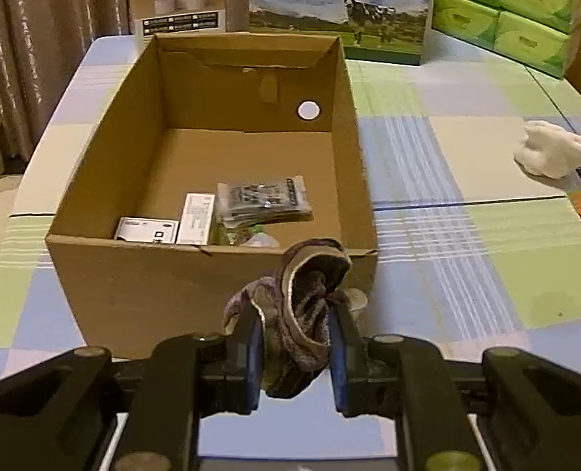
What's the length of the vector from the bundled brown cloth at <307, 296> to the cardboard box at <144, 261>? Answer in a sentence. -> My estimate is 20cm.
Report the depth difference of the surface at <35, 263> with respect to the bundled brown cloth at <307, 296>. Tell me briefly. -> About 32cm further away.
Report the depth value at the cardboard box at <144, 261>. Tell me briefly. -> 32cm or so.
